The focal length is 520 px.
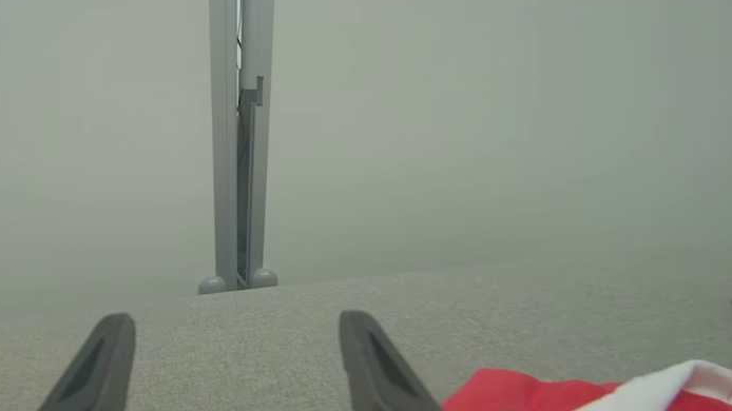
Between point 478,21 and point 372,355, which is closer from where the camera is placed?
point 372,355

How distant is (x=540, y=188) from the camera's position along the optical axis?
2.860 feet

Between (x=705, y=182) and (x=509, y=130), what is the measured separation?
39.9cm

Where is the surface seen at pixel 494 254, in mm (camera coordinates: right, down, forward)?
(199, 79, 885)

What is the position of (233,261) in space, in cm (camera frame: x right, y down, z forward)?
(-18.5, 7.6, 71.7)

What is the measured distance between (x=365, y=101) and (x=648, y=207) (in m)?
0.539

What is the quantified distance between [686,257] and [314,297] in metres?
0.407

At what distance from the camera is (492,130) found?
2.637 ft

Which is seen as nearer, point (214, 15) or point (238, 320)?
point (238, 320)

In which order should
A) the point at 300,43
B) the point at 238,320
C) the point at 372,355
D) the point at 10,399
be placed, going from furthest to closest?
the point at 300,43 → the point at 238,320 → the point at 10,399 → the point at 372,355

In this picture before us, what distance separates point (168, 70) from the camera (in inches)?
23.47

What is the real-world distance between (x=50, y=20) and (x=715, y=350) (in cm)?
66.3

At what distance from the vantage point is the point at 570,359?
0.357 m

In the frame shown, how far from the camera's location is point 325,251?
775 mm

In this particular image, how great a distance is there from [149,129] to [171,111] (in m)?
0.035

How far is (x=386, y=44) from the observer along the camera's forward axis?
0.703 m

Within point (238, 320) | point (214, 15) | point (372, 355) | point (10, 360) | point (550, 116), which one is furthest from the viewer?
point (550, 116)

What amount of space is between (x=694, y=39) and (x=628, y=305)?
57.5cm

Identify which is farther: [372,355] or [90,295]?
[90,295]

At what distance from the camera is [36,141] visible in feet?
1.828

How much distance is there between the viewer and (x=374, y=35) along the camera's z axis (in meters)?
0.692

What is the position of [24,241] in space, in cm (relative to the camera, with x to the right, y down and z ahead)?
(-42.9, 3.8, 58.4)

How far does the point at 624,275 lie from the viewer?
530mm
